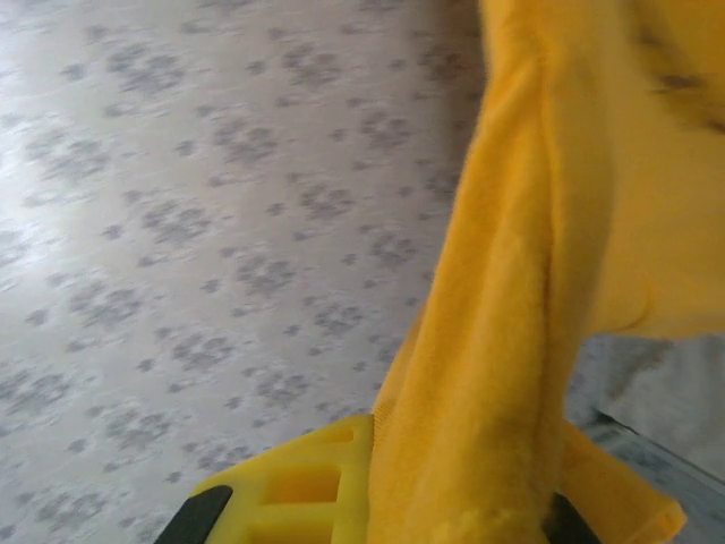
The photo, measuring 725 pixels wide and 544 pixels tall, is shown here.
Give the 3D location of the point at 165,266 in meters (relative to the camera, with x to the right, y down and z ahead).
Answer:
(-0.168, -0.005, 0.368)

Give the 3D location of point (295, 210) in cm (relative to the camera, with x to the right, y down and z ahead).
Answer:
(-6.6, -5.6, 40.1)

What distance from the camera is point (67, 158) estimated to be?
32.3 cm

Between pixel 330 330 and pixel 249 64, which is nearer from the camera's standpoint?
pixel 249 64

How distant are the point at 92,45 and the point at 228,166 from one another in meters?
0.12

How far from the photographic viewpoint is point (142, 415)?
38.8cm

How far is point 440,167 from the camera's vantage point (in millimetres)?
450

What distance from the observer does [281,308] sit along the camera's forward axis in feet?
1.37

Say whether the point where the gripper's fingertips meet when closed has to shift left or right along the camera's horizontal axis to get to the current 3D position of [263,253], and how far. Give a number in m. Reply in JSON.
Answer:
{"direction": "left", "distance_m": 0.095}

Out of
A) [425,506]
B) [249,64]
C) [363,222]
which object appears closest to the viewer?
[425,506]

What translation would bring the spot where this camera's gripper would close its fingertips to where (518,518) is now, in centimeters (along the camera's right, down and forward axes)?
(1.7, -0.4, -3.8)

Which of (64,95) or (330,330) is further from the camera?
(330,330)

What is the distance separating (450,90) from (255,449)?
1.325 ft

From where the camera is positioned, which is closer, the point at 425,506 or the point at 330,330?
the point at 425,506

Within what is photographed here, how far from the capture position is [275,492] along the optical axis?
0.219 ft

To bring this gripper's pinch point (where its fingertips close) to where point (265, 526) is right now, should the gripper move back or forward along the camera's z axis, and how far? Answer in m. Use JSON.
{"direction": "back", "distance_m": 0.035}

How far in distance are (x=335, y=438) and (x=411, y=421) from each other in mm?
15

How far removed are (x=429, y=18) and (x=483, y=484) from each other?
1.438 feet

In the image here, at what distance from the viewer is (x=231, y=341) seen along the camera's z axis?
0.41 meters

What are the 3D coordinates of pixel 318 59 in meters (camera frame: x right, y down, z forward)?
(-0.042, -0.182, 0.378)

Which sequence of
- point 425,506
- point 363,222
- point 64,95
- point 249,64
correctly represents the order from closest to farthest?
point 425,506 < point 64,95 < point 249,64 < point 363,222

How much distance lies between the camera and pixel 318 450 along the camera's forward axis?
0.07 metres

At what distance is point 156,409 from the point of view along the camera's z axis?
39.2 cm

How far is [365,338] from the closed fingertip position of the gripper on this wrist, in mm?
370

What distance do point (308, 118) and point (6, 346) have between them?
0.30 meters

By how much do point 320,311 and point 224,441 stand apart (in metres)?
0.15

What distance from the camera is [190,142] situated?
354mm
